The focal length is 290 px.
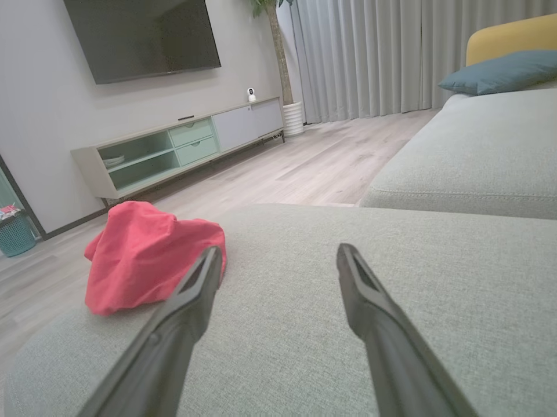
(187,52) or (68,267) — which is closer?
(68,267)

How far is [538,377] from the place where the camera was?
0.159 meters

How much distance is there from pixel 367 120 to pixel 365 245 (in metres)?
3.450

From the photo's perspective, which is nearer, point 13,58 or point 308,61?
point 13,58

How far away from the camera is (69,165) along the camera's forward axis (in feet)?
6.526

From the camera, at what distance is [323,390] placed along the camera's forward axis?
0.187 metres

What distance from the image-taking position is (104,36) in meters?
2.046

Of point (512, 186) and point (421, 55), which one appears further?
point (421, 55)

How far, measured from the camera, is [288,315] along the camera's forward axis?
25.9 cm

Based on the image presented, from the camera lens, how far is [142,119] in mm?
2385

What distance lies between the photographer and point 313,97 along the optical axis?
13.384 feet

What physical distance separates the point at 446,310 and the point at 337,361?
0.319 ft

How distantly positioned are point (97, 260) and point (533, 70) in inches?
68.05

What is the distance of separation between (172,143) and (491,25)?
3.139 m

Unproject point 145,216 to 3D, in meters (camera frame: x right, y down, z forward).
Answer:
(-0.157, 0.010, 0.336)

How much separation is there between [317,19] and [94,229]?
3471 mm

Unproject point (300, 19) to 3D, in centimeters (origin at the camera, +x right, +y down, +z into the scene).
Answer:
(27.5, -238.5, 377.7)

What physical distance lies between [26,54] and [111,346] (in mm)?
2306

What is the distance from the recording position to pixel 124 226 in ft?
1.129

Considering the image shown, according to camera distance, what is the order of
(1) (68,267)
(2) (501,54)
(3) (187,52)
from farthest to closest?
1. (3) (187,52)
2. (2) (501,54)
3. (1) (68,267)

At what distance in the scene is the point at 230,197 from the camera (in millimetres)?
1883

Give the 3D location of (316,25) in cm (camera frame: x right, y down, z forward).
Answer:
(46.9, -225.6, 368.6)

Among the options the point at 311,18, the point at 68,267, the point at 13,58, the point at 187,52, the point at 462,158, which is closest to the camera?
the point at 462,158
